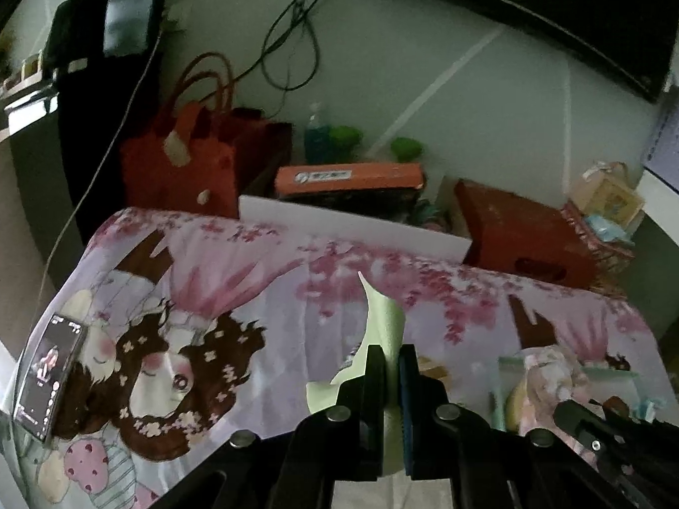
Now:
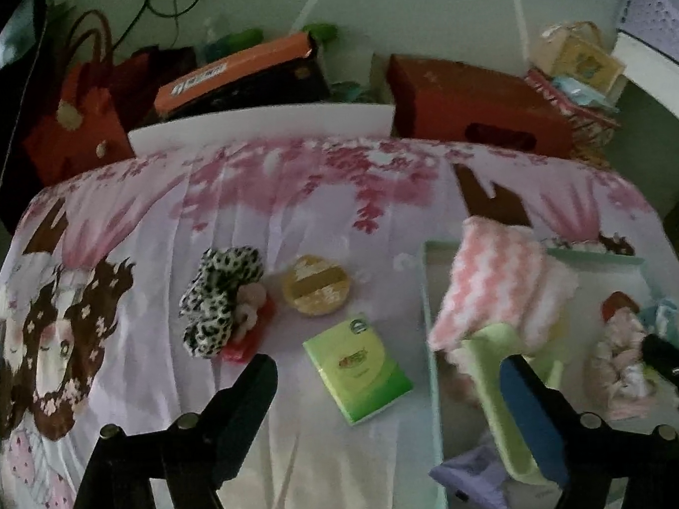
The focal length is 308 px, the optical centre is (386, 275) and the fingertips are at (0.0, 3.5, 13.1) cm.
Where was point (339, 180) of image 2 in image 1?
[432, 298]
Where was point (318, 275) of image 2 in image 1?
[430, 371]
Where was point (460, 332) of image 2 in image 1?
[528, 416]
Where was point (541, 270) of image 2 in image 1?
[572, 380]
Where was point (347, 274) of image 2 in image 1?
[446, 372]
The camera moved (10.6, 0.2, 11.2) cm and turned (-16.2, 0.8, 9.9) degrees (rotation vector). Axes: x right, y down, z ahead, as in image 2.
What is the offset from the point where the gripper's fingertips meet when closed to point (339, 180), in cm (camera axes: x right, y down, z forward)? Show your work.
Same point in image 1: (432, 298)
Lens distortion: small
Corrected for the turn = (432, 298) rotated by (16.2, -0.8, -9.9) degrees = (424, 202)
Parallax in x = 424 − 339 = 85 px
Pixels from centre = 424 − 386 = 38 px
Depth = (focal length × move right − pixels from centre × move ahead) ÷ parallax = (308 × 10.6 − 38 × 11.2) ÷ 85 = (3264.8 − 425.6) ÷ 85 = 2839.2 ÷ 85 = 33.4 cm
Right of the camera ≈ -5.2 cm
Down from the camera ≈ -10.8 cm
Offset = (right, down, depth) − fingertips = (-5.2, -10.8, 33.4) − (0.0, 3.5, 13.1) = (-5.2, -14.3, 20.3) cm
Would closing now pinch that exact spot? no
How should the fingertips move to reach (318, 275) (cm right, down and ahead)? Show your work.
Same point in image 1: (430, 371)
Lens distortion: small
Corrected for the turn = (430, 371) rotated by (16.2, -0.8, -9.9) degrees = (432, 273)
Parallax in x = 432 − 318 = 114 px
Pixels from centre = 432 − 386 = 46 px
Depth = (focal length × move right − pixels from centre × move ahead) ÷ parallax = (308 × 10.6 − 46 × 11.2) ÷ 114 = (3264.8 − 515.2) ÷ 114 = 2749.6 ÷ 114 = 24.1 cm
Right of the camera = (x − centre x) × depth ÷ focal length = (318 − 386) × 24.1 ÷ 308 = -5.3 cm
Down from the camera = (y − centre y) × depth ÷ focal length = (275 − 275) × 24.1 ÷ 308 = 0.0 cm
Offset = (right, down, depth) − fingertips = (-5.3, 0.0, 24.1) − (0.0, 3.5, 13.1) = (-5.3, -3.5, 11.0) cm
Would closing now pinch that exact spot? no
